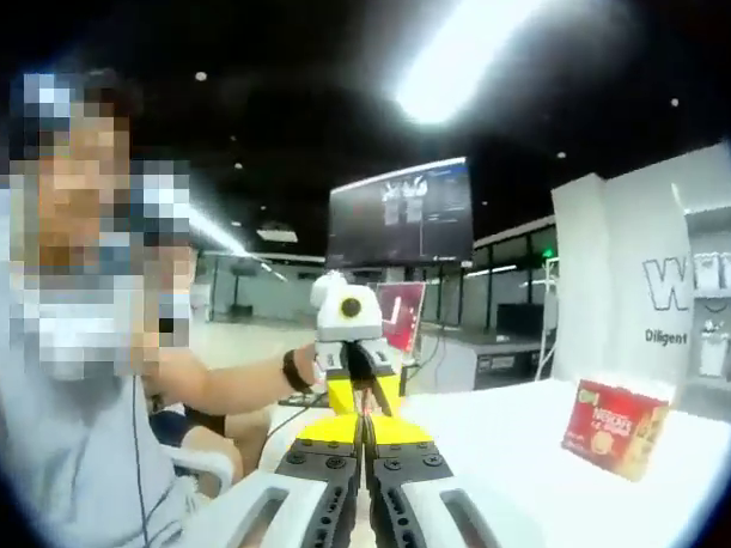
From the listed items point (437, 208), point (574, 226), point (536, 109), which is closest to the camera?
point (437, 208)

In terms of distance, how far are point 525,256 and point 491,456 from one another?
3.788m

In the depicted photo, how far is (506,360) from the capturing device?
205.0 cm

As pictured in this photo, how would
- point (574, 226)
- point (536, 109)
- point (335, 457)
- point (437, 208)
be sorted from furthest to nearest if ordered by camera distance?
point (574, 226), point (536, 109), point (437, 208), point (335, 457)

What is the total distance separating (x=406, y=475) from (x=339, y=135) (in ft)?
8.401

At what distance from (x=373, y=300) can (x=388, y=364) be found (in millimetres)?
76

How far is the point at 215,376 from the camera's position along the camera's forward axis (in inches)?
14.64

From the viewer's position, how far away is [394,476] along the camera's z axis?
56 mm

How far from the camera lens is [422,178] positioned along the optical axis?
0.771m

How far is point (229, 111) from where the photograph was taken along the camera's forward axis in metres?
1.733

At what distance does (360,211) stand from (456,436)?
80.3 cm

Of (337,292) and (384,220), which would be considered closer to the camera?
(337,292)

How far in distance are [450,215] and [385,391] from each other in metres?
0.614

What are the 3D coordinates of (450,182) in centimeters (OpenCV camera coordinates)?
(25.7, -28.3, 70.8)

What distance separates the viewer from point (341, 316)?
0.280 meters

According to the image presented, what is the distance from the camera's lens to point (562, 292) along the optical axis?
2057 millimetres

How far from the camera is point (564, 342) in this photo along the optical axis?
6.410 ft

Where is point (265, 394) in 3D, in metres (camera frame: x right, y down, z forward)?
(-0.165, 0.194, 0.357)

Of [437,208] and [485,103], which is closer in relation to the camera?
[437,208]

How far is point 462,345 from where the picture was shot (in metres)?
2.209

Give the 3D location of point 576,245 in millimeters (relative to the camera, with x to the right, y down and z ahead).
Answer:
(2159, -344, 1929)

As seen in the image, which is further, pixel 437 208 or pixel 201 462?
pixel 437 208

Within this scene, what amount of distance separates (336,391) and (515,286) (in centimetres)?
408.9
